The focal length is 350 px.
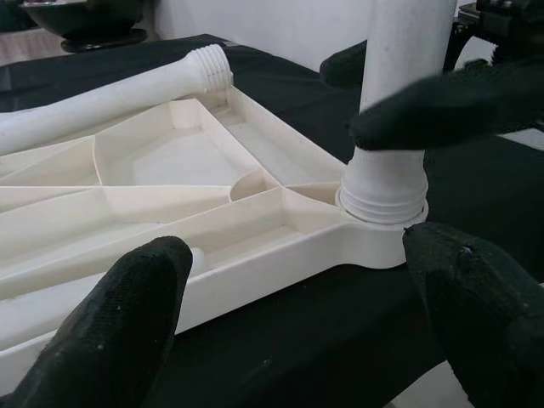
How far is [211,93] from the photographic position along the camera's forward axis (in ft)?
1.34

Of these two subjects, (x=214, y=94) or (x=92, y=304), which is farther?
(x=214, y=94)

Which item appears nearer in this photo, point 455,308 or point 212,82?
point 455,308

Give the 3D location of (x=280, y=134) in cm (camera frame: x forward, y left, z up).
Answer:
(34.0, -0.5, 6.9)

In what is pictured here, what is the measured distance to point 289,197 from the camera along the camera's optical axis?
0.23 metres

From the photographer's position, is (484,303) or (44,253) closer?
(484,303)

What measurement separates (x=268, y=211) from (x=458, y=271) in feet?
0.55

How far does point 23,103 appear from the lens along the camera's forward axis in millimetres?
446

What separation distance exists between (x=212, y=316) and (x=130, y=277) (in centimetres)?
12.3

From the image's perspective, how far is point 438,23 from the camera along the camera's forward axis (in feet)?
0.50

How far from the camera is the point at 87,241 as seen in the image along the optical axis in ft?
0.82

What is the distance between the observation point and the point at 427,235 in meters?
0.09

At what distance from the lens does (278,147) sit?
350mm

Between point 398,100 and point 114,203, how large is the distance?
0.21 m

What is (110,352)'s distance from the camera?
0.06 metres

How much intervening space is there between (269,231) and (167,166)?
14.5cm

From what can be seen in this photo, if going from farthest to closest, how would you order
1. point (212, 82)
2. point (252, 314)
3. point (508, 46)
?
1. point (212, 82)
2. point (252, 314)
3. point (508, 46)

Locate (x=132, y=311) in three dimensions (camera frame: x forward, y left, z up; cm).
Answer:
(6.6, 2.8, -2.1)

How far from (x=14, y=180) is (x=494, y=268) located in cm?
34.3

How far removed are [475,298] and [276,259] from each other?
127 mm

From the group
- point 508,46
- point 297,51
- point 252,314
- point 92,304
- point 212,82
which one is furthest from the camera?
point 297,51

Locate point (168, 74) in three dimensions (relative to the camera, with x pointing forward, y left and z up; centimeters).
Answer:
(37.8, 11.8, 14.5)

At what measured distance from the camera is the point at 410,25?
154 mm
